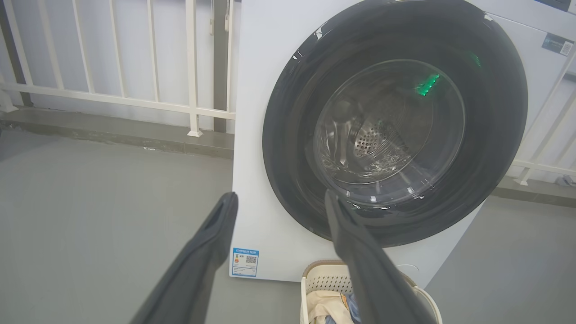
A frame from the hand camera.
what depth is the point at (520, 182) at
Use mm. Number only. 1265
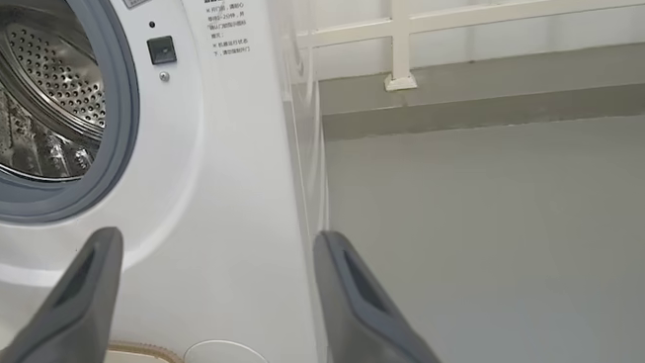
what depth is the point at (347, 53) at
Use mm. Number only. 1197
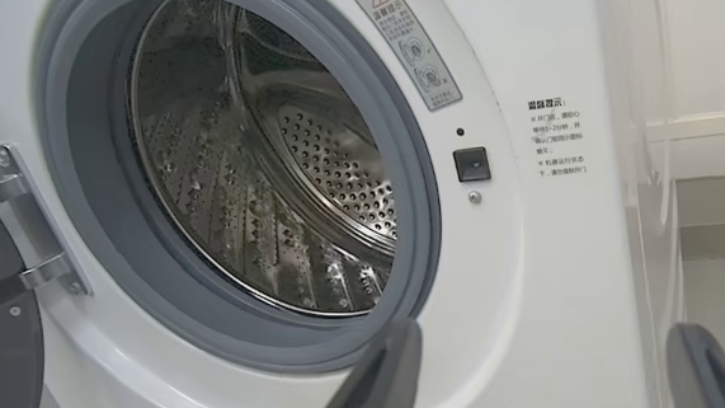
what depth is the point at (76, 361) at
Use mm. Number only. 630
